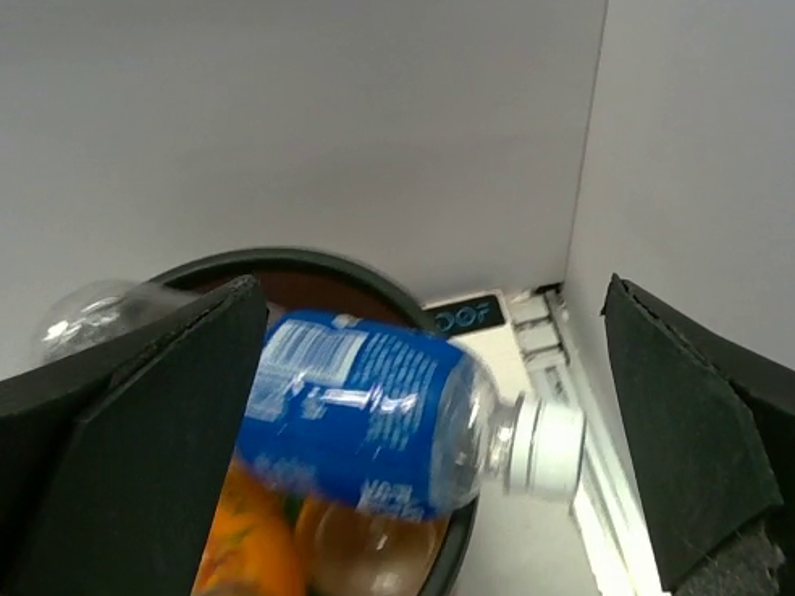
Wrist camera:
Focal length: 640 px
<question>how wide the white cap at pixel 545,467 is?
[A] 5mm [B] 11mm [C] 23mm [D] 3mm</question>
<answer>C</answer>
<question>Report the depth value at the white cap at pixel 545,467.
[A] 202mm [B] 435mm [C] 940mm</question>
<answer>A</answer>
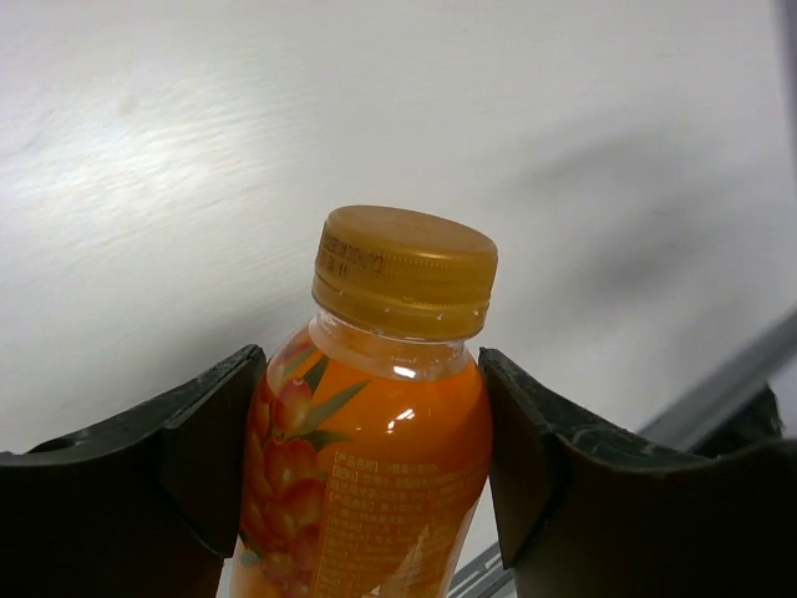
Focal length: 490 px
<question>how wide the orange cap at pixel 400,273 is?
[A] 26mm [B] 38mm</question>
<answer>B</answer>
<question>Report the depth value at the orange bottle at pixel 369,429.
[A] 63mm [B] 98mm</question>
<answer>B</answer>
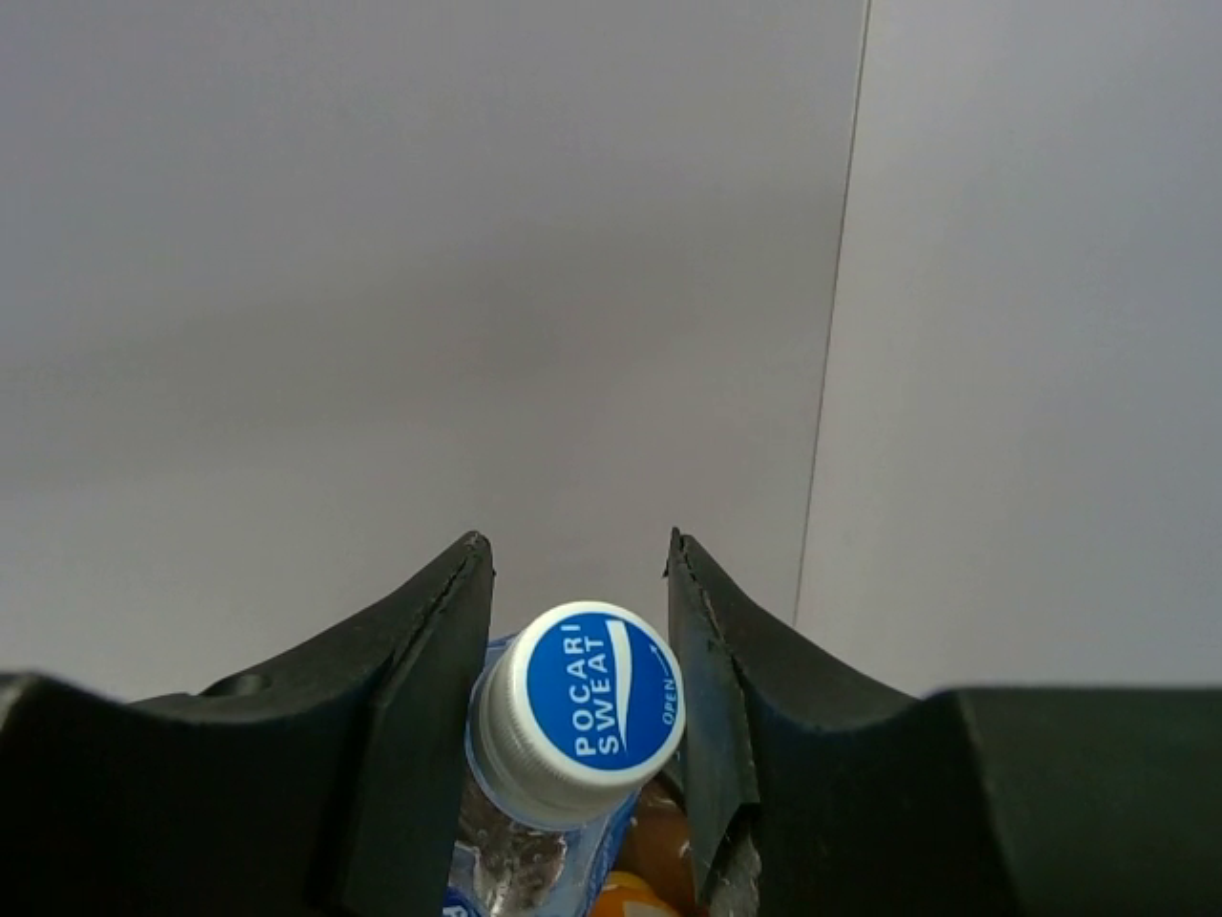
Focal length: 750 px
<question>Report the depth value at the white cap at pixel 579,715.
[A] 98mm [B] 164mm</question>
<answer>A</answer>
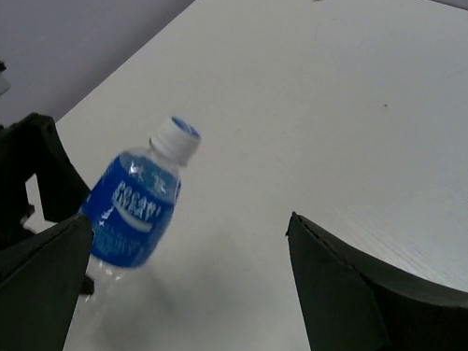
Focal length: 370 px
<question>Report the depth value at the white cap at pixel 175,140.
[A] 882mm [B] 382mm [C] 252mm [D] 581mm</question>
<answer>C</answer>
